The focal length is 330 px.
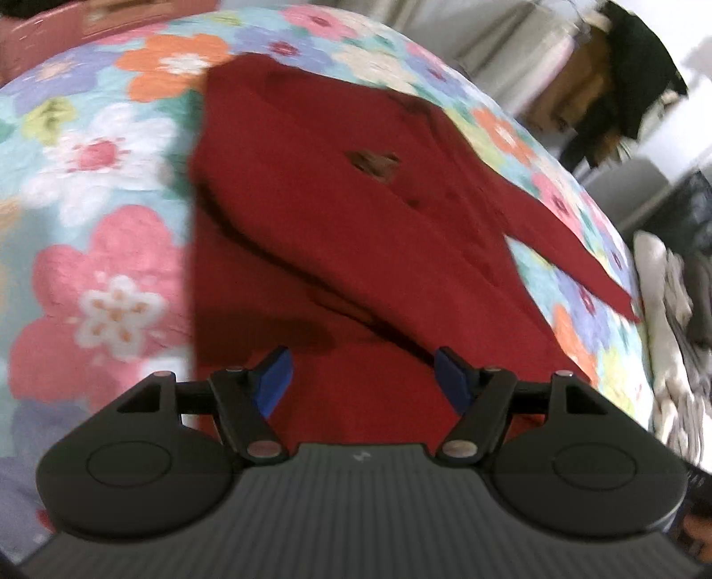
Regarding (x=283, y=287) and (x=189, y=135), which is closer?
(x=283, y=287)

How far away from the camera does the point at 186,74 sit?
27.4cm

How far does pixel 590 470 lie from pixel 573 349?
1.148ft

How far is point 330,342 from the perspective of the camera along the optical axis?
0.19m

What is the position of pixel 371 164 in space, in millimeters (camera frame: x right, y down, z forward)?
(11, -101, 285)

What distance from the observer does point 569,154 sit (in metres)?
0.90

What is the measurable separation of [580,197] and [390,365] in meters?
0.71

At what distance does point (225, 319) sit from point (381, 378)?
0.10 m

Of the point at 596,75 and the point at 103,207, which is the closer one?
the point at 103,207

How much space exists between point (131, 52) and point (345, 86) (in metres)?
0.28

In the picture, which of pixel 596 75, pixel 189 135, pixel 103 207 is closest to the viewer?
pixel 103 207

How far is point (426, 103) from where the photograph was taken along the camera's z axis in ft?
1.31

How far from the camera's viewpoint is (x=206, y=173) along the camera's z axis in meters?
0.20

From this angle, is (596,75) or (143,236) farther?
(596,75)

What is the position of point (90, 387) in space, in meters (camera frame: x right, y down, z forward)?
(-0.150, 0.061, 0.132)

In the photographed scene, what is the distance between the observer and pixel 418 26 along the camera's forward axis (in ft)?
3.64

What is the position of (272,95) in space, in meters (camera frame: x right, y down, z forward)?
(-0.087, -0.184, 0.292)

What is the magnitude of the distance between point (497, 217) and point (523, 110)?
778 millimetres

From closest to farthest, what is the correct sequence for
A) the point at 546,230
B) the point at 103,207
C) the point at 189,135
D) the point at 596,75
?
the point at 103,207
the point at 189,135
the point at 546,230
the point at 596,75

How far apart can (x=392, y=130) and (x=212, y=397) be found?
1.140 feet

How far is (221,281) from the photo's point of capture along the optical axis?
189 millimetres

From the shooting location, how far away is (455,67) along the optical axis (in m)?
1.02

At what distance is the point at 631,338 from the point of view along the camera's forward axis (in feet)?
1.47
